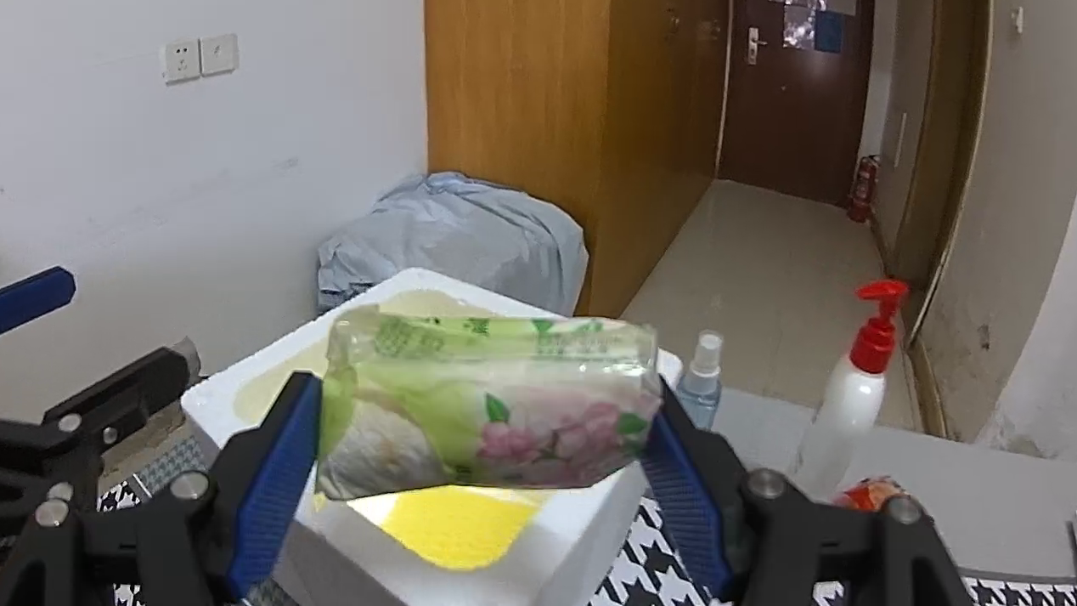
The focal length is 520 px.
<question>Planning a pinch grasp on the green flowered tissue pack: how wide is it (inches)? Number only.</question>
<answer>1.5</answer>
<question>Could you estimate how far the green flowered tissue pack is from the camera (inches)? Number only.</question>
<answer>3.9</answer>
